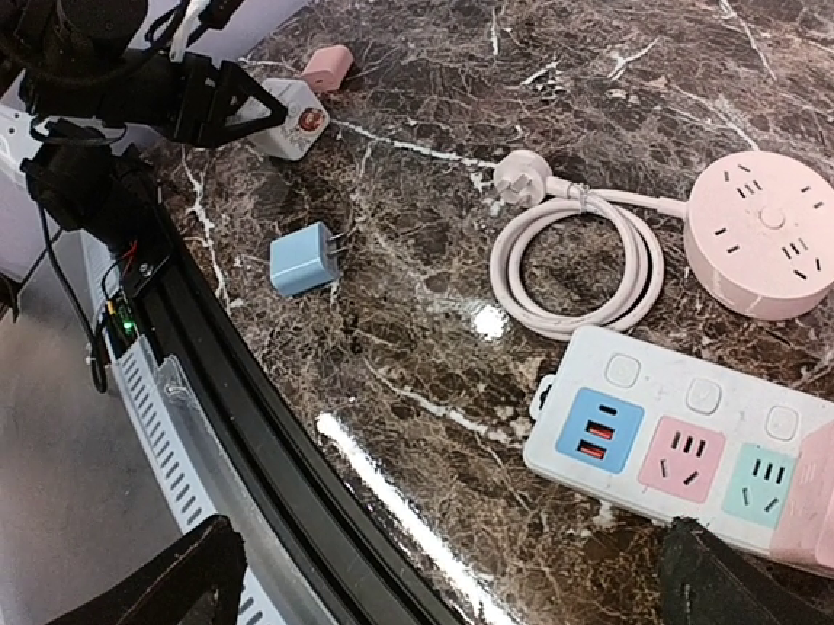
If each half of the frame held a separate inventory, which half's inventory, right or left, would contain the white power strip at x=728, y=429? Right.
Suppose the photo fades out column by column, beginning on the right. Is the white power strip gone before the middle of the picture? Yes.
